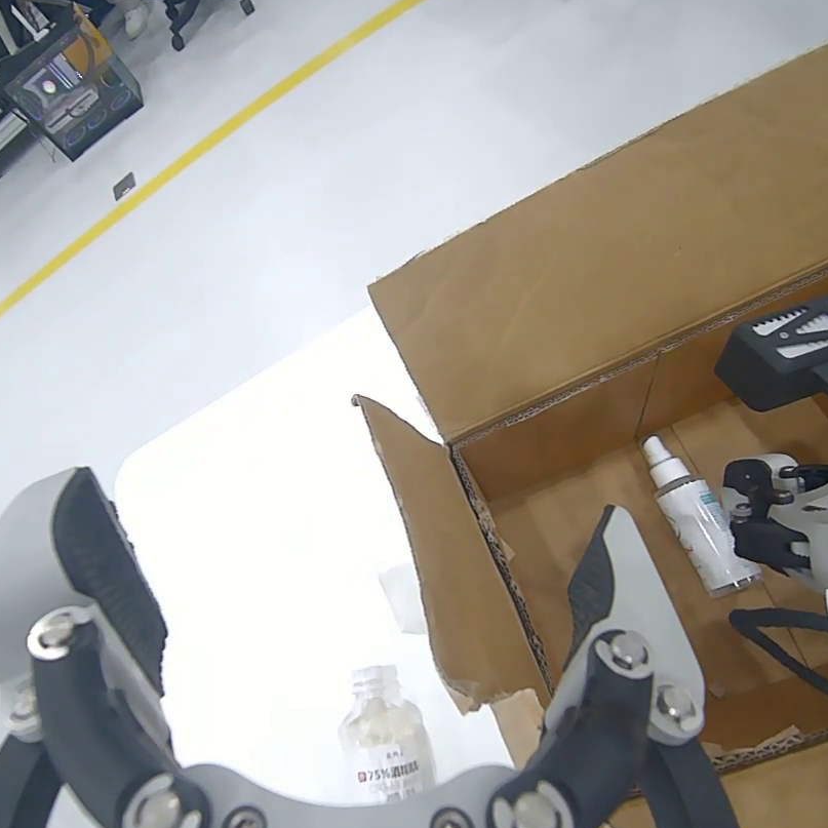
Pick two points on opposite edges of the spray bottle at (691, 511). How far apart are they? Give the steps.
Physical size ≈ 13.8 cm
Edge pixels: (647, 438), (738, 588)
Size in pixels = √((738 - 647)² + (588 - 438)²) = 175 px
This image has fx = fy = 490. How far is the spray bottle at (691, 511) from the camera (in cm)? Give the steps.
Distance = focal length · physical size / size in pixels = 490 · 13.8 / 175 = 38.6 cm
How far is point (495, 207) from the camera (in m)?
1.359
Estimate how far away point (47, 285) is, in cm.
209.6
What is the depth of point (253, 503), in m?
0.590
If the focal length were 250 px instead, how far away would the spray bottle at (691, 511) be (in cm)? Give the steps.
Distance = focal length · physical size / size in pixels = 250 · 13.8 / 175 = 19.7 cm
